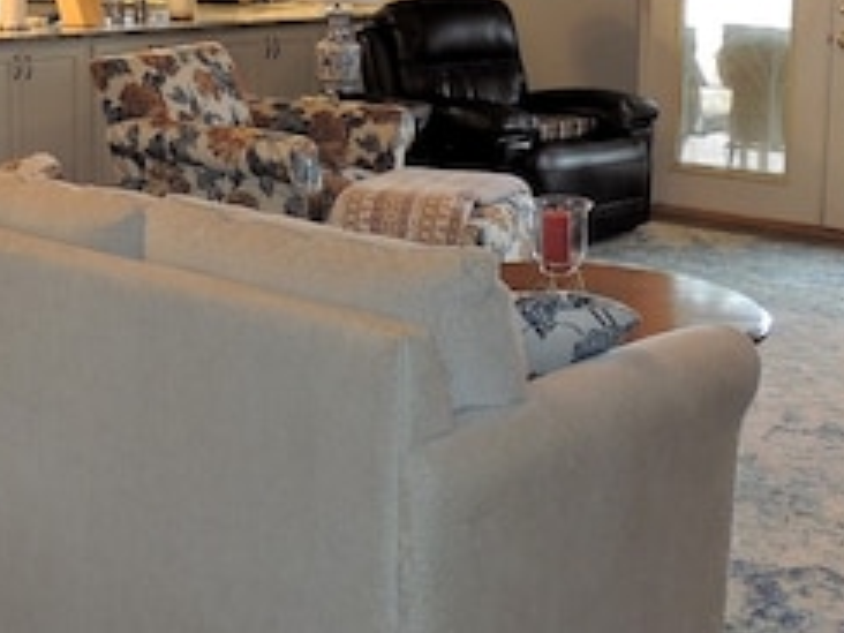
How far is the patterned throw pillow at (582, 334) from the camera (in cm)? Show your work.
Endpoints: (519, 325), (637, 325)
Physical span ≈ 20.0 cm
Span in pixels = 637 - 519 = 118 px
Focal length ≈ 1560 px
Distance from the camera = focal length × physical span / span in pixels = 1560 × 20.0 / 118 = 264.4 cm
